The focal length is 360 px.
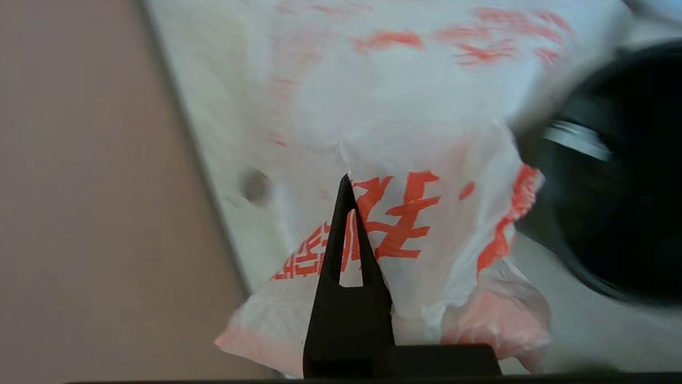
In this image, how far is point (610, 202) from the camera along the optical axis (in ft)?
1.764

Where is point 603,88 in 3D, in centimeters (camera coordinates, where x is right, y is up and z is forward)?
(34.3, 13.5, 47.2)

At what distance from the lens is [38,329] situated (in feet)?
0.975

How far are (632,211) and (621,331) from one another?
0.253 m

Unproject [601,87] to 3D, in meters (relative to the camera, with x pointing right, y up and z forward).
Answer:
(0.339, 0.136, 0.470)

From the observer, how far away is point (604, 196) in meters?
0.545

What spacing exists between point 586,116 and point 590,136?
3.9 centimetres

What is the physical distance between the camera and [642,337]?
60.9 centimetres

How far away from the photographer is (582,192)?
55.8 centimetres

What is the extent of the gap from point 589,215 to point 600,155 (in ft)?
0.311

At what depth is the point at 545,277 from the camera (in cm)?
62.2

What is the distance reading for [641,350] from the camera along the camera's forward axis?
605mm

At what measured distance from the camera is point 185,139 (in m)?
0.607

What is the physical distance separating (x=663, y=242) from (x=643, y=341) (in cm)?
29.7

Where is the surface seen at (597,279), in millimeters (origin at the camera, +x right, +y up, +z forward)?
(277, -95, 388)

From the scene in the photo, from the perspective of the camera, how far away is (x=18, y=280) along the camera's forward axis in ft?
0.976
